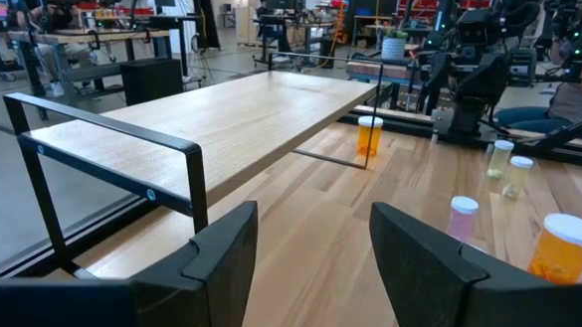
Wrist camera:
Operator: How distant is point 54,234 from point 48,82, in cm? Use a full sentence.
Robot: As the crow flies, point 48,82 to point 54,234 is 350.3 cm.
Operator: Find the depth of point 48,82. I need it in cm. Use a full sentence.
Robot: The range from the camera to point 48,82 is 300.7 cm.
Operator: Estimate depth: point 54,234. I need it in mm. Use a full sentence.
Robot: The estimated depth of point 54,234 from the camera is 304 mm.
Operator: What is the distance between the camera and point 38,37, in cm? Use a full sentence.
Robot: From the viewpoint of this photo, point 38,37 is 258.0 cm away.
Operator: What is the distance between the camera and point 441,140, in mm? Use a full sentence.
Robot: Along the camera's viewing axis, point 441,140 is 684 mm out.
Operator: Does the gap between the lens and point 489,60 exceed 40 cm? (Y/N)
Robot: Y.
